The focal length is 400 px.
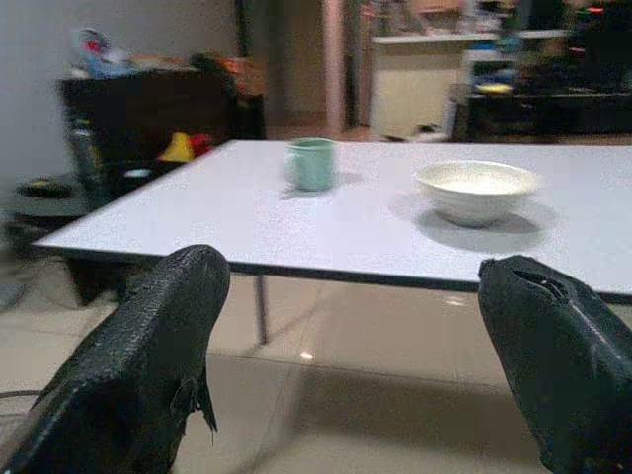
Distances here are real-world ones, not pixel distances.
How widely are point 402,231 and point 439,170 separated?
0.378ft

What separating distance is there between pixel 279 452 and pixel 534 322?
36.75 inches

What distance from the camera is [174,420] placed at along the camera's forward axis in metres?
0.070

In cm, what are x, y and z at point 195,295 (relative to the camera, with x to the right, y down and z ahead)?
(-2.5, 1.2, 8.0)

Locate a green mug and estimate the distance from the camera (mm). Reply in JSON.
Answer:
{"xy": [311, 162], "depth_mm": 635}

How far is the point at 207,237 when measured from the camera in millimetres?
519

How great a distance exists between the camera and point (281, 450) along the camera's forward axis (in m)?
0.885

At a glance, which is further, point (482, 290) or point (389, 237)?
point (389, 237)

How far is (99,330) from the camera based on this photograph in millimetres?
66

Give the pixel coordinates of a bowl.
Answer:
[477, 189]

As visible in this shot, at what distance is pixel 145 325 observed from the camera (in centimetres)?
6.5

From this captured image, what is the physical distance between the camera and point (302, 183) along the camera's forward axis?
657 millimetres

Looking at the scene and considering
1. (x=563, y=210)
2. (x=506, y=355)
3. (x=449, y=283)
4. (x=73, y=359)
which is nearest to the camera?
(x=73, y=359)

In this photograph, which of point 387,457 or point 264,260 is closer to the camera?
point 264,260

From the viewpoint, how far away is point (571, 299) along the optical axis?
0.071m

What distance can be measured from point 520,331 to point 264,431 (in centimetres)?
96.8

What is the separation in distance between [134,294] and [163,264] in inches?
0.49

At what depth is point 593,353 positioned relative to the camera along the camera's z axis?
6.2cm

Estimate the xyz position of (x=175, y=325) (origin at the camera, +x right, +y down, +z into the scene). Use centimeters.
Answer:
(-2.5, 1.5, 7.0)
